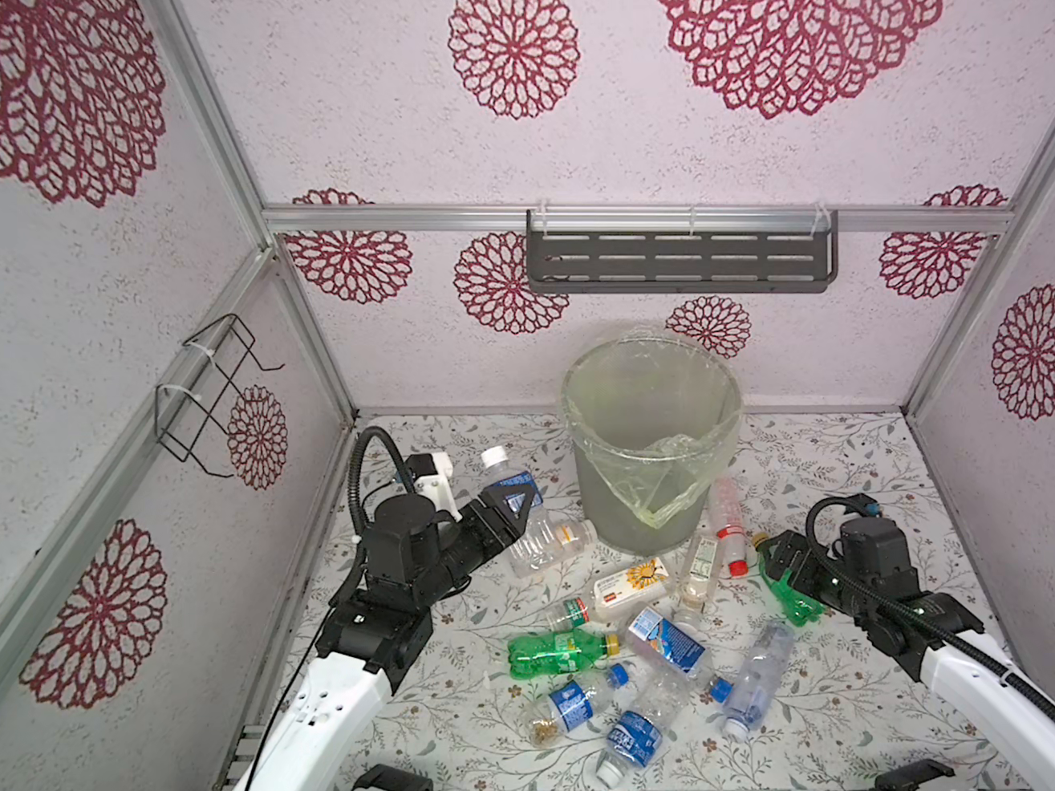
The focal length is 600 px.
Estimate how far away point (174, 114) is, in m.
0.780
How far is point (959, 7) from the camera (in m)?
0.752
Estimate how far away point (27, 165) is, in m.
0.577
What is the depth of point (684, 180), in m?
0.920
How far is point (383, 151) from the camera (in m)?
0.886
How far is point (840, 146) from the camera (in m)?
0.884
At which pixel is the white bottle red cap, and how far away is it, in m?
(725, 505), 1.020 m
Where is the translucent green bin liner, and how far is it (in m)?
(639, 404), 0.972 m
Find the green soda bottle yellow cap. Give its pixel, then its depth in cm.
(570, 650), 85.6 cm
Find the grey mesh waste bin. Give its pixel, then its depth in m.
(652, 434), 0.809 m
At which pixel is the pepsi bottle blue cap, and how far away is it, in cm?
(569, 706), 80.5 cm
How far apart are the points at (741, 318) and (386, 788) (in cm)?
93.4
